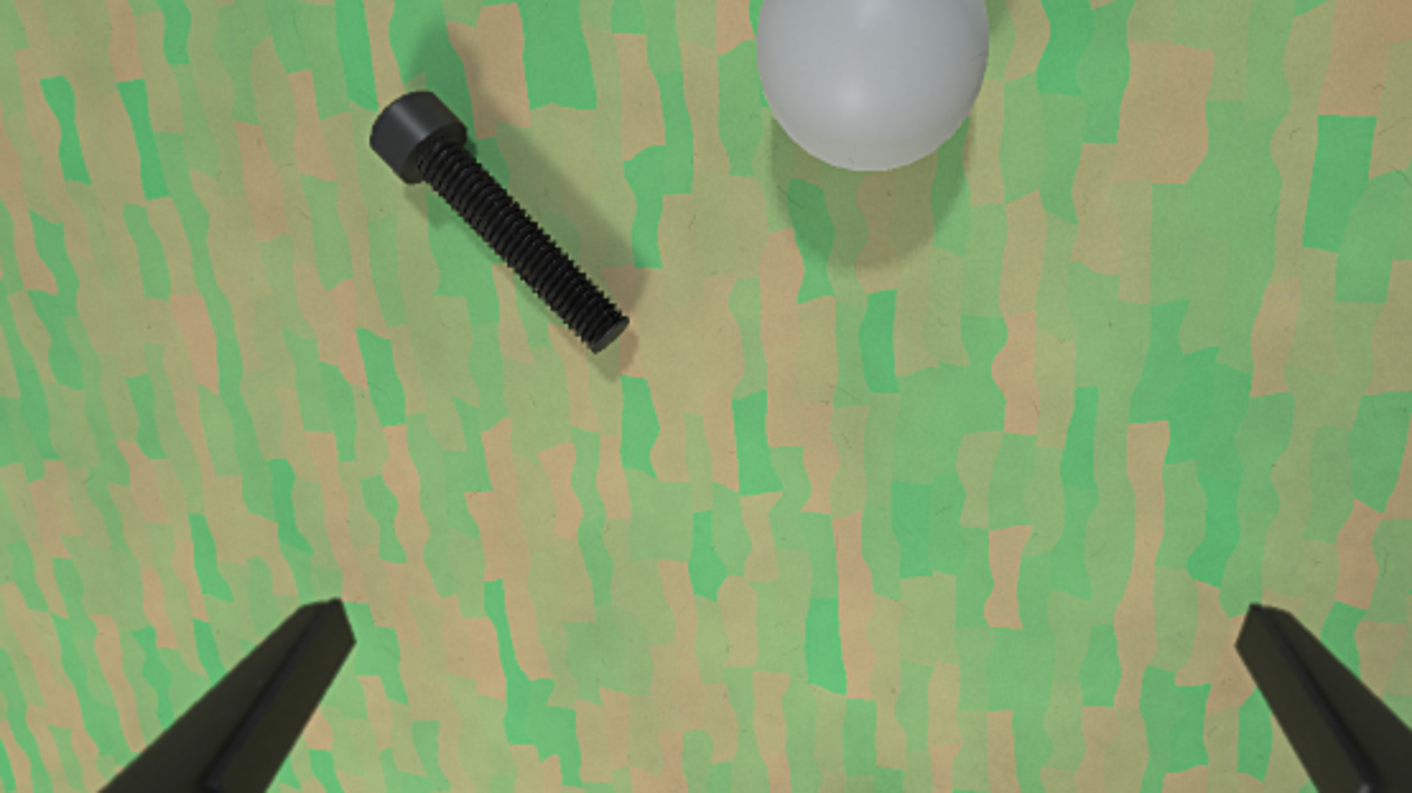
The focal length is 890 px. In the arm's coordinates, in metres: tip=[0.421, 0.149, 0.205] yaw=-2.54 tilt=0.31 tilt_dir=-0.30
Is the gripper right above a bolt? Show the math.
Bolt: pixel (442, 161)
Spot straight below the gripper: (919, 333)
Offset right in the picture ≈ -0.139 m
Offset up in the picture ≈ 0.047 m
Picture right, in the arm's axes = (cos(yaw), sin(yaw)) = (cos(-2.54), sin(-2.54)) = (-0.824, -0.566)
Picture up, in the arm's axes = (-sin(yaw), cos(yaw)) = (0.566, -0.824)
Move = offset right × picture right + offset up × picture up = -0.139 × (-0.824, -0.566) + 0.047 × (0.566, -0.824) = (0.141, 0.040) m
Target = tip + move = (0.421, 0.149) + (0.141, 0.040) = (0.562, 0.189) m
Length of the move = √(0.141² + 0.040²) = 0.147 m
Lined up (within 0.02 m)? 0.147 ≥ 0.02, so no
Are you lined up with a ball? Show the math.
Ball: pixel (872, 75)
Spot straight below the gripper: (919, 333)
Offset right in the picture ≈ -0.009 m
Offset up in the picture ≈ 0.067 m
Picture right, in the arm's axes = (cos(yaw), sin(yaw)) = (cos(-2.54), sin(-2.54)) = (-0.824, -0.566)
Picture up, in the arm's axes = (-sin(yaw), cos(yaw)) = (0.566, -0.824)
Move = offset right × picture right + offset up × picture up = -0.009 × (-0.824, -0.566) + 0.067 × (0.566, -0.824) = (0.045, -0.050) m
Target = tip + move = (0.421, 0.149) + (0.045, -0.050) = (0.466, 0.099) m
Length of the move = √(0.045² + (-0.050)²) = 0.067 m
Lined up (within 0.02 m)? 0.067 ≥ 0.02, so no
